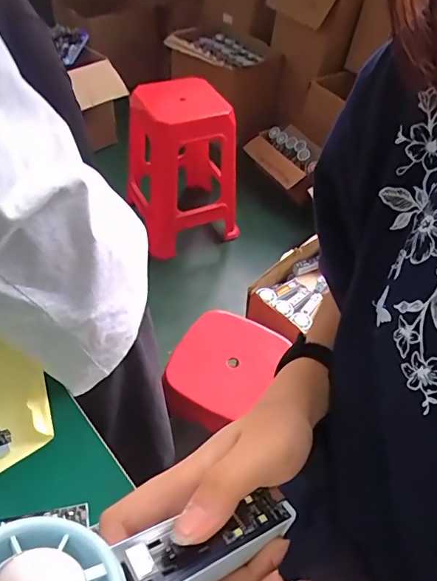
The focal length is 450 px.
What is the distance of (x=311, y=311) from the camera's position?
1.19m

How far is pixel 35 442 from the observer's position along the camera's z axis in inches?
21.96

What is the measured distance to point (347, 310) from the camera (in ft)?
0.97

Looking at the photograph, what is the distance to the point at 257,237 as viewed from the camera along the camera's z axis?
6.901 ft

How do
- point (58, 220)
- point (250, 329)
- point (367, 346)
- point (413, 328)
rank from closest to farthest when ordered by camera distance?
point (413, 328), point (367, 346), point (58, 220), point (250, 329)

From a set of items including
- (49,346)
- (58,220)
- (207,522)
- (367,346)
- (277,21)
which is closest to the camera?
(207,522)

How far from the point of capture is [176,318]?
1697 millimetres

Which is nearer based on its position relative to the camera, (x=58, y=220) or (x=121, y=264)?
(x=58, y=220)

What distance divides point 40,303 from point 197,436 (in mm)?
755

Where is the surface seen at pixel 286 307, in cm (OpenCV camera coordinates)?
(17.9, 4.4, 120.1)

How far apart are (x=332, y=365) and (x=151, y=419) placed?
1.910 feet

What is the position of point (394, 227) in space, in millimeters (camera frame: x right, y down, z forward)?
(104, -37, 270)

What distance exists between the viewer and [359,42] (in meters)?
2.17

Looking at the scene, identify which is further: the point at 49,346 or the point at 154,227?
the point at 154,227

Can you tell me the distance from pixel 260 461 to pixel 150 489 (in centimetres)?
5.5

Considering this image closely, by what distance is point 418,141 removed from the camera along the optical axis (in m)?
0.25

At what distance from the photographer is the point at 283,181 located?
213.5cm

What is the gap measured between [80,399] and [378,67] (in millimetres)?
533

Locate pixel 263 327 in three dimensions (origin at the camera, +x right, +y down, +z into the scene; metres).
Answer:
(0.109, 0.091, 1.101)

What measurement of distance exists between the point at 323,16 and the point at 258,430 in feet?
7.44

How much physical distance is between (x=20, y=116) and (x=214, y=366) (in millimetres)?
638

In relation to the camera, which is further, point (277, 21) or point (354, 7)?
point (277, 21)

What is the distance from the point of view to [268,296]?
4.002 feet
